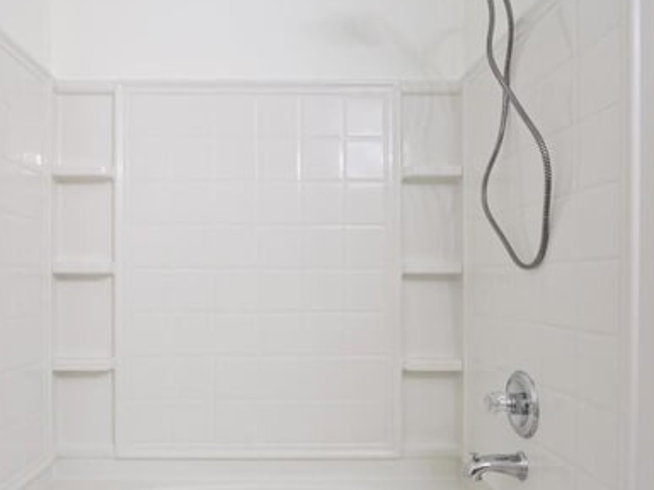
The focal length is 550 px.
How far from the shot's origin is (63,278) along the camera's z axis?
60.3 inches

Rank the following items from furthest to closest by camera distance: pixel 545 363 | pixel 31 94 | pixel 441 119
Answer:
pixel 441 119 > pixel 31 94 > pixel 545 363

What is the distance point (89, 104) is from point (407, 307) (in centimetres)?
112

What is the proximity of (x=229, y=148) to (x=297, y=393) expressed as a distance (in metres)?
0.75

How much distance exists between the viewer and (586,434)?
3.34ft

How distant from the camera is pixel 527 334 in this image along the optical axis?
127 centimetres

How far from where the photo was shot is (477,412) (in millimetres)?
1532

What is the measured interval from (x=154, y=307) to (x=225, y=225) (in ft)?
1.05

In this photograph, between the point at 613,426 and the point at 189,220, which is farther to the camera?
the point at 189,220

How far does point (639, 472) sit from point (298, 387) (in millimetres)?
911

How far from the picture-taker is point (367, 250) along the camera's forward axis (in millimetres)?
1642

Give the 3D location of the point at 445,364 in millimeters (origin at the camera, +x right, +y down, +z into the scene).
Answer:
(336, 352, 1626)

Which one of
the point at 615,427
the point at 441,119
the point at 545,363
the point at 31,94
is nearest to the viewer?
the point at 615,427

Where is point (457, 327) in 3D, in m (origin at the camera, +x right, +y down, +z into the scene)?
(0.38, 0.25, 1.68)

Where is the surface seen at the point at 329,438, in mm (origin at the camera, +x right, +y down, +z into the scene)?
(4, 571, 1593)

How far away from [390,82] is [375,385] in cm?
89

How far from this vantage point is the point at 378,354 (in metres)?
1.62

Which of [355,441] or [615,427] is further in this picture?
[355,441]

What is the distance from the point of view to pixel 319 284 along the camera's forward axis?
5.32ft

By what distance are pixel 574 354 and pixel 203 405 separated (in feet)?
3.23

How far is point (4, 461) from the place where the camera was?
1187mm

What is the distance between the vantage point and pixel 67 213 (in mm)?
1552

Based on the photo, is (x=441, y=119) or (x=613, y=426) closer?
(x=613, y=426)
